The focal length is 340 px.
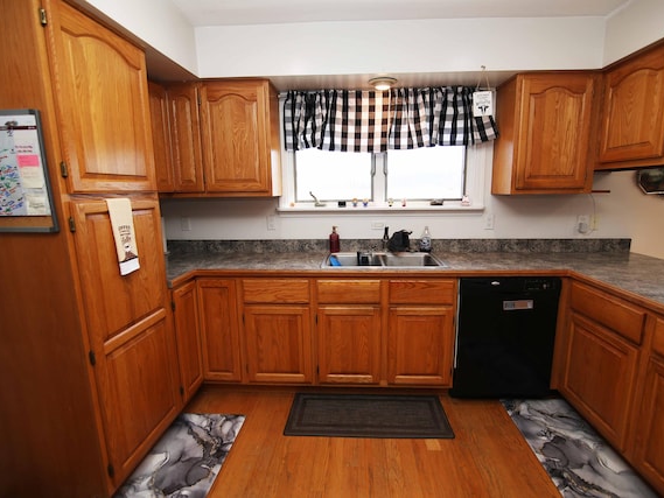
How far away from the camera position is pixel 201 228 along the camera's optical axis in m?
2.81

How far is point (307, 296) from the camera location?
2.19 metres

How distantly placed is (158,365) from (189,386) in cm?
42

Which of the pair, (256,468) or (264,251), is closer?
(256,468)

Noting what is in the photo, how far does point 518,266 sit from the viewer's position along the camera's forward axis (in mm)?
2129

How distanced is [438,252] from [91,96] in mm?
2298

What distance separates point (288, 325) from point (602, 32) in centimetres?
274

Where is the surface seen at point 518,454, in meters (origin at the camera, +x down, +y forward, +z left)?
(1.09, 1.77, -0.99)

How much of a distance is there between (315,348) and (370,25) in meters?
2.13

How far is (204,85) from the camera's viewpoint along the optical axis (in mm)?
2297

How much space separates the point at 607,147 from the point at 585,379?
146cm

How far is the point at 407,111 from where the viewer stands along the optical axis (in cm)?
252

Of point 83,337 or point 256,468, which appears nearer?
point 83,337

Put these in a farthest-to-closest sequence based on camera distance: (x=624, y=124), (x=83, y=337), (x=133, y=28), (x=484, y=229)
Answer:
1. (x=484, y=229)
2. (x=624, y=124)
3. (x=133, y=28)
4. (x=83, y=337)

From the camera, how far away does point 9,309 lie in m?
1.35

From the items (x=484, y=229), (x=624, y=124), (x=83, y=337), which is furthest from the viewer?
(x=484, y=229)

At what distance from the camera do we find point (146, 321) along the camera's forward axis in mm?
1720

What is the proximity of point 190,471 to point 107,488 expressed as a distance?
0.36 metres

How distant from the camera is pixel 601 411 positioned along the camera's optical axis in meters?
1.78

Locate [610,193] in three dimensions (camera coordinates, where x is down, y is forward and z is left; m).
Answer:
(-0.42, 2.52, -2.12)

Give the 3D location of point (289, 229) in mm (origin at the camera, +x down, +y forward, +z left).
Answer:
(-162, 2784, 340)

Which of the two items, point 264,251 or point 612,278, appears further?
point 264,251

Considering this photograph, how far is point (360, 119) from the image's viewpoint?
2556 mm
